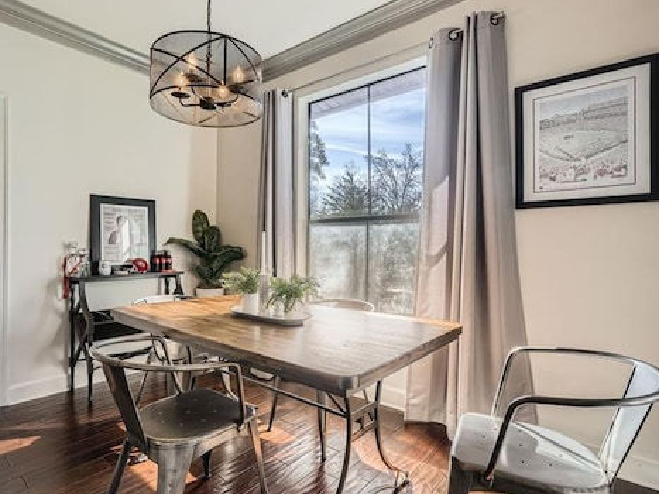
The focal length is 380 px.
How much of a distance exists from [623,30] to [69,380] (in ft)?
14.2

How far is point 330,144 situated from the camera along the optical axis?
3.41 meters

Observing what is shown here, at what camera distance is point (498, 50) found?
2355 mm

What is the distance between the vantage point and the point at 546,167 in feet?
7.36

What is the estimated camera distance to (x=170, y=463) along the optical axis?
4.29ft

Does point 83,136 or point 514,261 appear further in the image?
point 83,136

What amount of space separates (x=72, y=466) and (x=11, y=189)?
2.00 metres

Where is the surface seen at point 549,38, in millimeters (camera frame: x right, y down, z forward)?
(1245, -1190, 2238)

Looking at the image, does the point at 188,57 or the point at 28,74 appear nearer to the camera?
the point at 188,57

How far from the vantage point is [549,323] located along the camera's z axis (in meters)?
2.25

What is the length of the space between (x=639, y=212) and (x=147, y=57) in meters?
3.81

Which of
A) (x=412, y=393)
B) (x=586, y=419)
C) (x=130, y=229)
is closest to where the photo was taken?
(x=586, y=419)

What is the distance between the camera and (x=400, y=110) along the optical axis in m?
3.01

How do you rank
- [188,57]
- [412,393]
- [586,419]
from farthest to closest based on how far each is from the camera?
[412,393] → [586,419] → [188,57]

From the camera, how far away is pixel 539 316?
228 centimetres

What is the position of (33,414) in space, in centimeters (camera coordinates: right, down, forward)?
(-206, 116, 254)

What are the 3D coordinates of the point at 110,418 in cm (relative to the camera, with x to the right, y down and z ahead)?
(-149, 116, 252)

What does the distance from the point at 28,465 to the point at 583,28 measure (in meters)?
3.80

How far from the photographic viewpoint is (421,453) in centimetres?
223

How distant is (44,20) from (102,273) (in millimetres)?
1981

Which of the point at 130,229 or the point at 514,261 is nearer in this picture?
the point at 514,261

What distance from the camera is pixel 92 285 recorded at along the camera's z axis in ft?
10.4

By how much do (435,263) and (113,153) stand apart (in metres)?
2.86
